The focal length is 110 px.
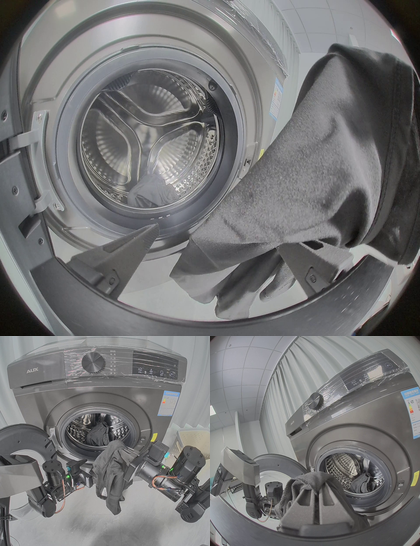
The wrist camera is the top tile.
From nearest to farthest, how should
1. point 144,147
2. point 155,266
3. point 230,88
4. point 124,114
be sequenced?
point 230,88 → point 155,266 → point 124,114 → point 144,147

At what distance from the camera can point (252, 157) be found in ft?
0.95

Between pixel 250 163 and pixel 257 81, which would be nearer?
pixel 257 81

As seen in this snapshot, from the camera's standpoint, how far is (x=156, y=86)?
31.2 cm

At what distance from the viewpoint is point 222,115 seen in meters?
0.23

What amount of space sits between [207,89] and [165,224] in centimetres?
28.5

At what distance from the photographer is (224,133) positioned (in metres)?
0.26

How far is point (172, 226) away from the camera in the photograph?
225 mm

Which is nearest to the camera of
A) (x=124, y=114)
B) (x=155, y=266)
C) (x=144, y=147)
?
(x=155, y=266)

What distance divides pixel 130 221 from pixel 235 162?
9.92 inches

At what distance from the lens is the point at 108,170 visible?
318mm

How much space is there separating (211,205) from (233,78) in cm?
26.9

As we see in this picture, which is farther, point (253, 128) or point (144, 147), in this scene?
point (144, 147)

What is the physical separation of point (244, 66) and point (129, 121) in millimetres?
359

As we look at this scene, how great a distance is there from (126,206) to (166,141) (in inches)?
10.93

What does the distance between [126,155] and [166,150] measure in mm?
152

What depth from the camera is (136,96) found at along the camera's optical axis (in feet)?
0.96

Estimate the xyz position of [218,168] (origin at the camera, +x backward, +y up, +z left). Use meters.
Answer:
(-0.300, -0.002, -0.023)

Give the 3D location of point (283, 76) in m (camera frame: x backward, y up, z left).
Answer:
(-0.239, 0.270, -0.217)

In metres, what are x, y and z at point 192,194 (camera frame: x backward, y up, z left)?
(-0.307, -0.072, 0.048)

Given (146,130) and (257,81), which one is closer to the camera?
(257,81)

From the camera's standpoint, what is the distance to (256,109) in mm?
229

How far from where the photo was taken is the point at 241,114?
8.07 inches
